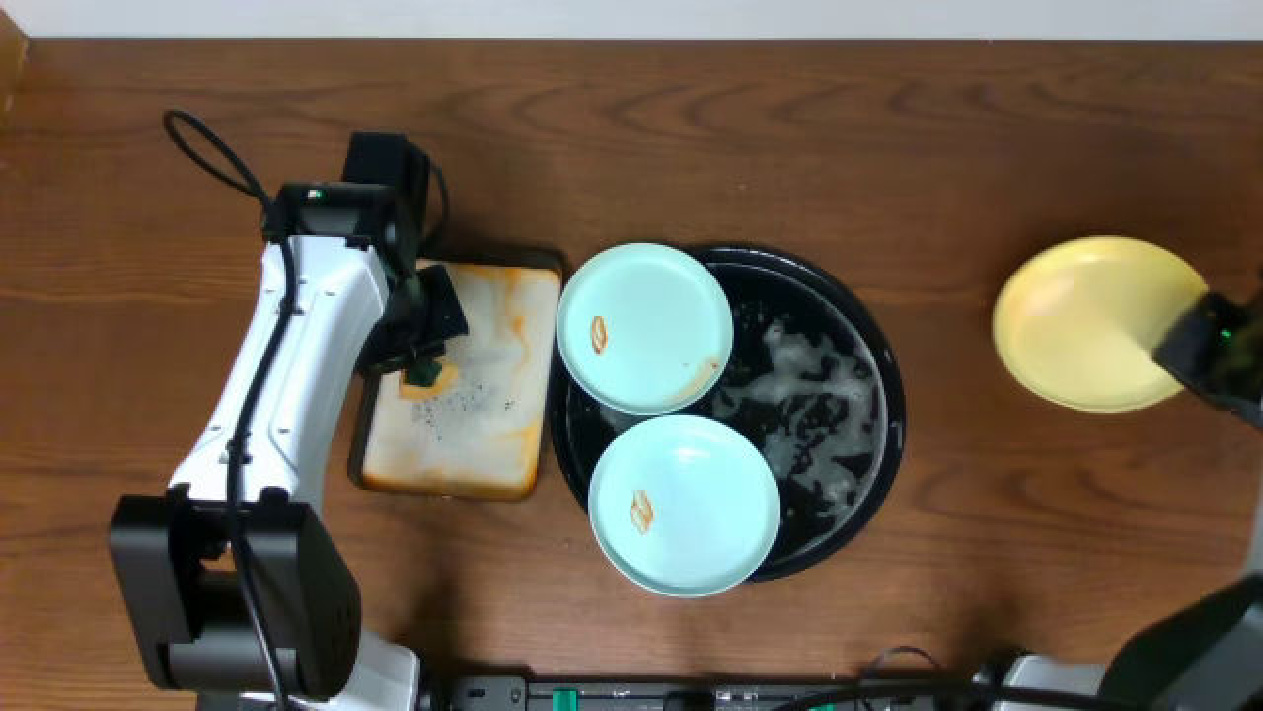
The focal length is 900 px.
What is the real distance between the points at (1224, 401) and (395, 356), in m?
0.65
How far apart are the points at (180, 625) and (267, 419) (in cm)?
10.7
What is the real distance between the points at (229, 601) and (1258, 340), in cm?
61.8
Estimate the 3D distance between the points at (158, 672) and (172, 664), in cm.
0.9
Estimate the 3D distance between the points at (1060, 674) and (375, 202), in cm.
55.2
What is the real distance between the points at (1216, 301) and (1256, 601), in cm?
37.3
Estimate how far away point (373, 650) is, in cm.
61.3
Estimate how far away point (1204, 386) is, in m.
0.70
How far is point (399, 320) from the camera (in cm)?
68.5
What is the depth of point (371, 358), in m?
0.72
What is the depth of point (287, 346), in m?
0.49
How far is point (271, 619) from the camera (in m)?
0.44
